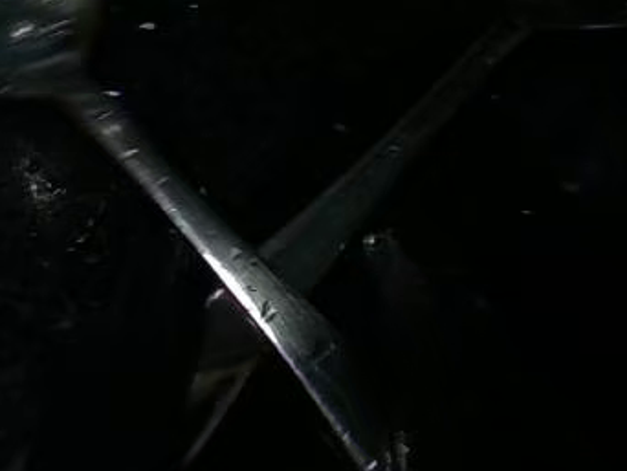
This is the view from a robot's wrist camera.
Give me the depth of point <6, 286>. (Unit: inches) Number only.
4.6
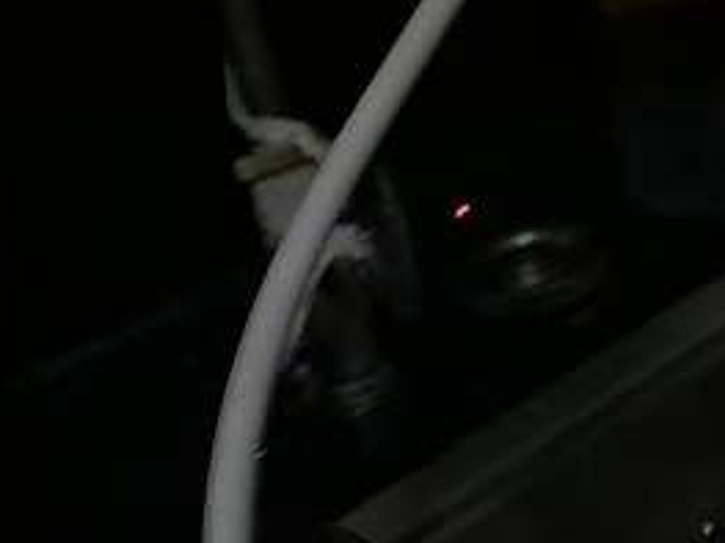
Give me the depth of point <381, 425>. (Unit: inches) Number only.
17.8
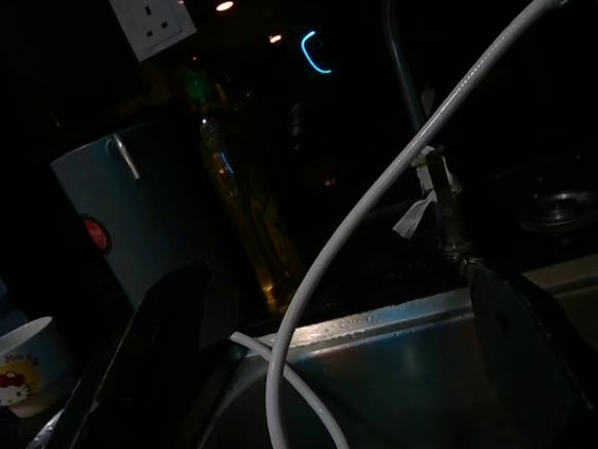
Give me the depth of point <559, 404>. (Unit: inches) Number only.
2.7
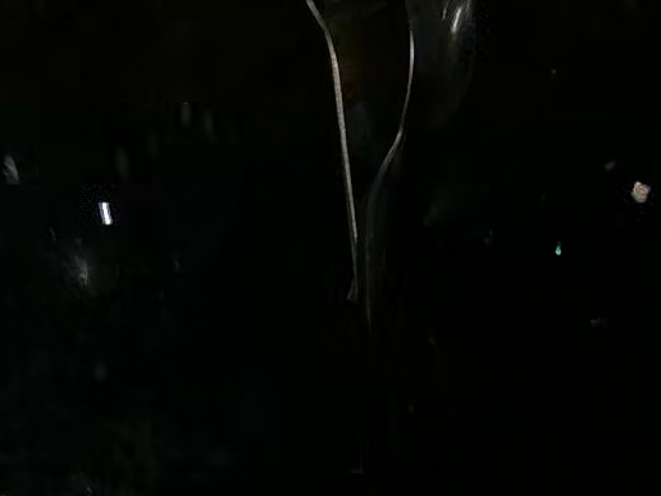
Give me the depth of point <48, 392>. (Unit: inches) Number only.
4.5
